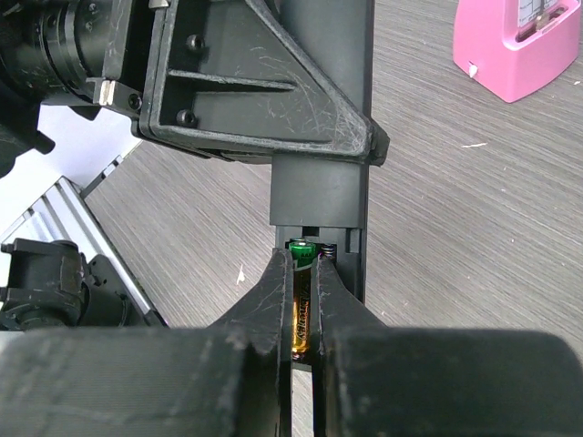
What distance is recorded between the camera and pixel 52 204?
65.3 centimetres

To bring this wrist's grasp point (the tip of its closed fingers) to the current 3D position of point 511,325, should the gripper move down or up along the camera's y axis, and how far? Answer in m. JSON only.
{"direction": "down", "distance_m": 0.073}

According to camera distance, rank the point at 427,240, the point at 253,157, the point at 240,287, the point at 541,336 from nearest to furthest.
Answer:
the point at 541,336 → the point at 253,157 → the point at 427,240 → the point at 240,287

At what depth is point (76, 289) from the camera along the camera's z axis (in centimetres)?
40.2

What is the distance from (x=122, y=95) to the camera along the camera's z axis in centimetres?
14.6

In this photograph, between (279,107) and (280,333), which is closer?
(280,333)

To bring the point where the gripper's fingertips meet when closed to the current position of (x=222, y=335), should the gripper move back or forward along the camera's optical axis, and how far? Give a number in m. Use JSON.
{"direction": "back", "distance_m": 0.114}

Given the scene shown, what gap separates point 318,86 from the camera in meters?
0.139

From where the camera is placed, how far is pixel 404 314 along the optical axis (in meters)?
0.361

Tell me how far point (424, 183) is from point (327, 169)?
297 mm

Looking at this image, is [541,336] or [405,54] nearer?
[541,336]

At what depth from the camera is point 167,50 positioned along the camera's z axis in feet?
0.485

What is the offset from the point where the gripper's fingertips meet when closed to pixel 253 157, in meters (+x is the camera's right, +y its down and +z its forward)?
(-0.022, -0.045, 0.030)

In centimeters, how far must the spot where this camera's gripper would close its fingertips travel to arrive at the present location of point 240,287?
30.7

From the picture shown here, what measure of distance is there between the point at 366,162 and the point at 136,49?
3.89 inches

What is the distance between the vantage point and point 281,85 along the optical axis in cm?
14.3

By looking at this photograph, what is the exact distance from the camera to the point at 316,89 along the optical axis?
0.140 meters

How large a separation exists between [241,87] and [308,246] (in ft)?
0.211

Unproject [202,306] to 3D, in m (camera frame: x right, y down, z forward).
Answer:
(-0.101, 0.100, 0.453)

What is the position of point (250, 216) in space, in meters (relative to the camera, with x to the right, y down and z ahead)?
(-0.050, -0.003, 0.483)

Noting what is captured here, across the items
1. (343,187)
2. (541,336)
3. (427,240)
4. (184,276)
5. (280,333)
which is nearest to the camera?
(541,336)

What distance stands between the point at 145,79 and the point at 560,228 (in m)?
0.356

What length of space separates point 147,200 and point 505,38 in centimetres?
48.1

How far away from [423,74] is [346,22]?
378 millimetres

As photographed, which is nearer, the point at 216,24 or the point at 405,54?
the point at 216,24

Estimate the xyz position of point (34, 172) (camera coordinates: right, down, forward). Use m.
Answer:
(-0.412, -0.074, 0.650)

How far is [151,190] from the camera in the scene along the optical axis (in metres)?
0.575
